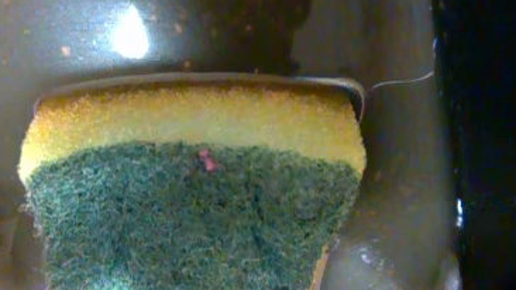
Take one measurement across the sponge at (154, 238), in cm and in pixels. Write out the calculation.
Physical span ~ 5.0 cm
Edge pixels: (41, 238), (333, 238)
Span in the image = 333 - 41 = 292 px
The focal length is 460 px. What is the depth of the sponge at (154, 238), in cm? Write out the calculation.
Distance from the camera = focal length * physical span / span in the image = 460 * 5.0 / 292 = 7.9 cm
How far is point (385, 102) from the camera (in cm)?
9.1
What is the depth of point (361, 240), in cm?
10.2
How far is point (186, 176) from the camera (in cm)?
7.4
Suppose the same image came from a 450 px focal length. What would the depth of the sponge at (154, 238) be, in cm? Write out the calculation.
Distance from the camera = focal length * physical span / span in the image = 450 * 5.0 / 292 = 7.7 cm
